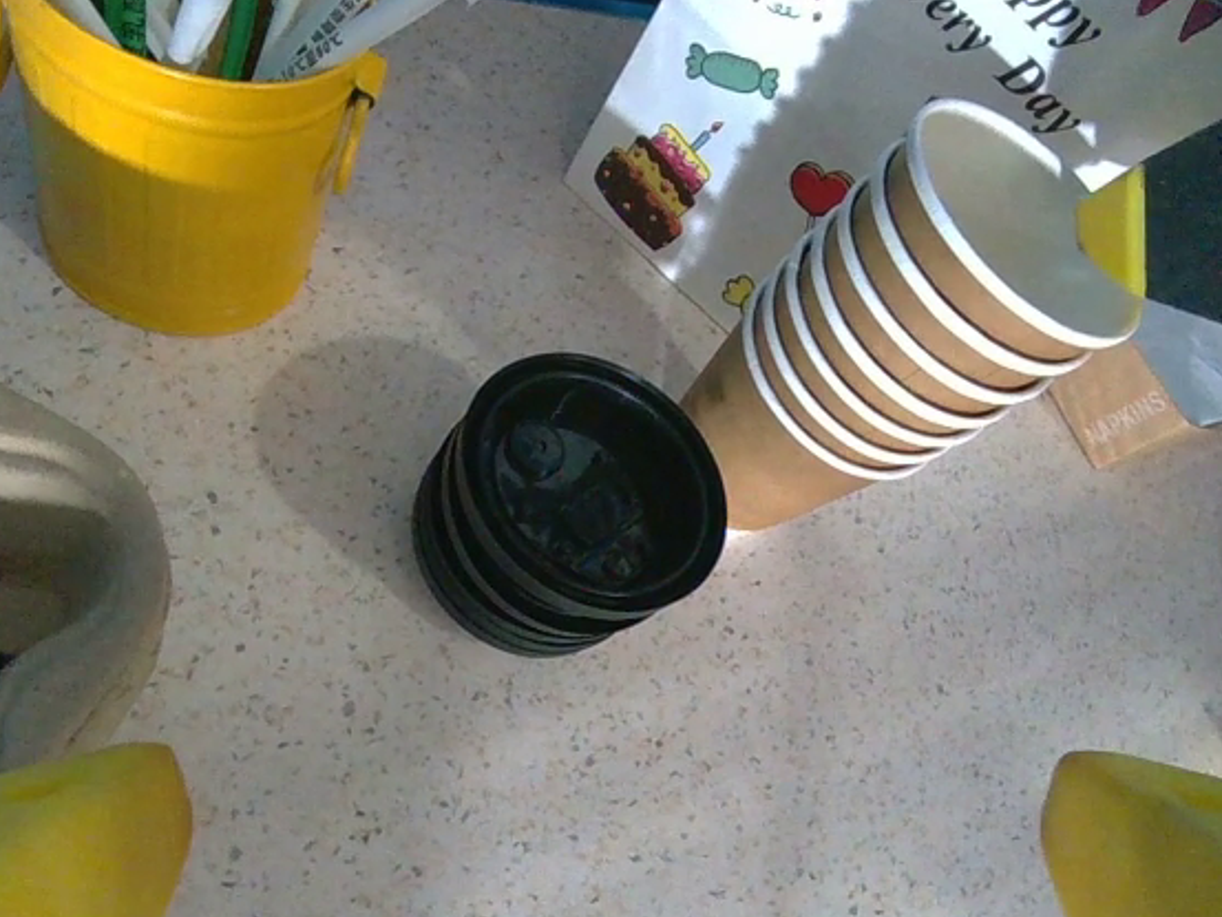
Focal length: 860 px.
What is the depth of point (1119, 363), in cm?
48.7
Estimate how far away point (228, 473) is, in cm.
29.2
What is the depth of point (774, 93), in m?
0.34
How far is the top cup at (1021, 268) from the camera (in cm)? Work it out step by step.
Physical size ≈ 7.9 cm
Edge pixels: (934, 103), (1069, 359)
Apparent size = √((1069 - 934)² + (359 - 103)²) = 289 px
Depth = focal length · physical size / apparent size = 860 · 7.9 / 289 = 23.5 cm
